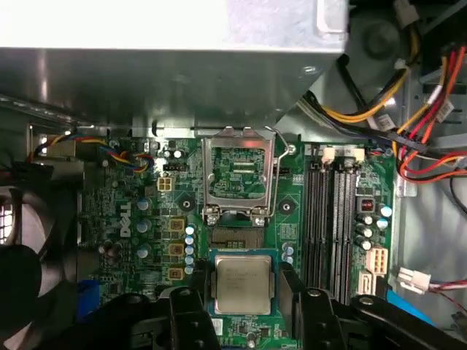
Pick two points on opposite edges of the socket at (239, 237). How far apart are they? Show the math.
Real size ~ 3.9 cm
Endpoints: (211, 237), (263, 237)
Apparent size = 263 - 211 = 52 px
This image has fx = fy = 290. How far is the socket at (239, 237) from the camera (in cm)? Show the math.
Depth = focal length * real size / apparent size = 290 * 3.9 / 52 = 21.8 cm
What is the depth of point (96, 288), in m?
0.220
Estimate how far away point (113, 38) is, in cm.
7.5
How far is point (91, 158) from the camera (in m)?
0.208
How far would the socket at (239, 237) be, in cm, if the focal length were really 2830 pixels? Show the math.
Depth = focal length * real size / apparent size = 2830 * 3.9 / 52 = 212.2 cm
